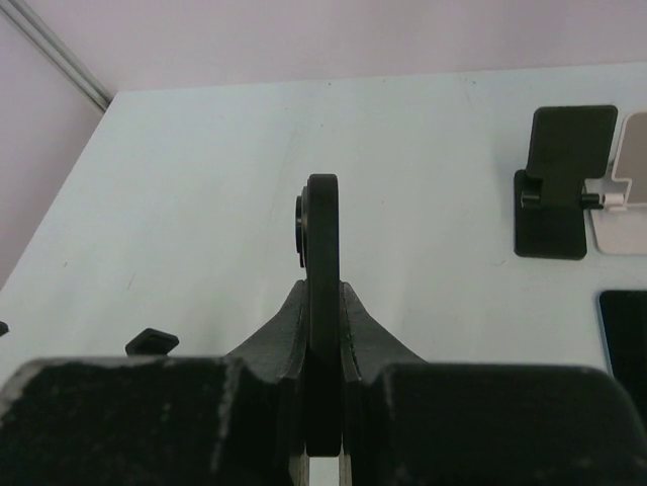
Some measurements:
[request] Distance from camera to point (37, 324): does it exceed 40 cm?
A. Yes B. No
[reply] A
[request] Of point (151, 174) and point (552, 145), which has the smaller depth?
A. point (151, 174) B. point (552, 145)
[reply] B
[request] Which is further off, point (470, 354) or point (120, 227)?
A. point (120, 227) B. point (470, 354)
[reply] A
[request] What is the distance between point (15, 350) and point (470, 354), measured point to point?
A. 61.2 cm B. 118.1 cm C. 227.9 cm D. 31.7 cm
[reply] A
[request] Distance between point (37, 324) and point (552, 145) please
A. 69.8 cm B. 126.4 cm C. 38.6 cm D. 21.3 cm
[reply] A
[request] How far off is point (535, 147) from whoever took this picture?
A. 37.8 cm B. 18.0 cm
[reply] A
[request] Less than 34 cm between the lens and point (15, 350)?
A. Yes B. No
[reply] B
[request] Point (120, 227) to point (535, 147), how far?
A. 58.0 cm B. 201.2 cm C. 375.0 cm D. 108.0 cm
[reply] A
